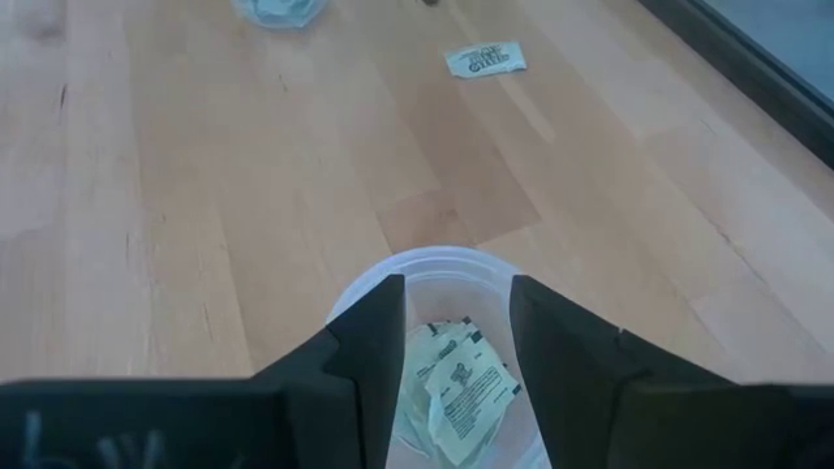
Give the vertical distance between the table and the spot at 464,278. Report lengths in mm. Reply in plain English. The spot at 464,278 is 40 millimeters above the table.
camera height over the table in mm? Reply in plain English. The camera is 226 millimeters above the table.
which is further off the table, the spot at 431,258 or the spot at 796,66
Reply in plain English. Of the spot at 431,258 and the spot at 796,66, the spot at 431,258 is higher.
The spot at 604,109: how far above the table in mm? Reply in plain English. Relative to the table, the height of the spot at 604,109 is 0 millimeters.
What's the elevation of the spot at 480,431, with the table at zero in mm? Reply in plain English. Relative to the table, the height of the spot at 480,431 is 16 millimeters.
